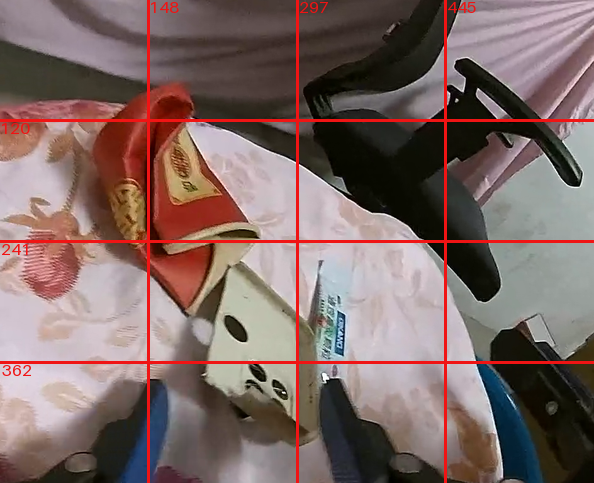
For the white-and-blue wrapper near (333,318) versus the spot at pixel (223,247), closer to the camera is the spot at pixel (223,247).
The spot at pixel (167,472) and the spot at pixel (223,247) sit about 0.102m from each other.
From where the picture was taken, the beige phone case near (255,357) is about 0.142m away.
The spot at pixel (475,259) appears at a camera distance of 0.570m.
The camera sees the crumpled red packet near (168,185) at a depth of 0.155m.
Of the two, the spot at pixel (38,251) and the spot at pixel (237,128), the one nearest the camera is the spot at pixel (38,251).
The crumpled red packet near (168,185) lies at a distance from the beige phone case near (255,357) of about 0.079m.
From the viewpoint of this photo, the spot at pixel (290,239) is 0.217m away.
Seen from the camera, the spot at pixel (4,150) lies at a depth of 0.132m.
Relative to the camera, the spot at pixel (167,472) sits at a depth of 0.095m.
